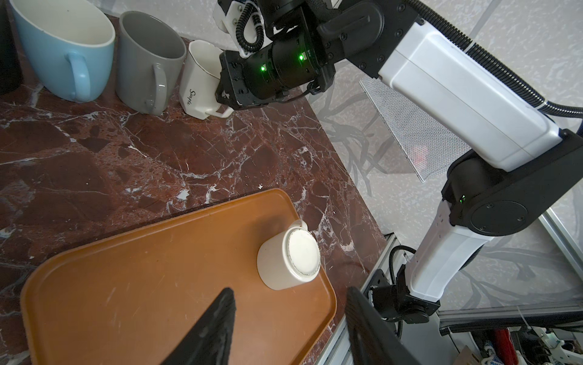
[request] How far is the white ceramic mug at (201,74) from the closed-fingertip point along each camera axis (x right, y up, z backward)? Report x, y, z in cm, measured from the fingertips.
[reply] (-14.3, 21.3, -23.5)
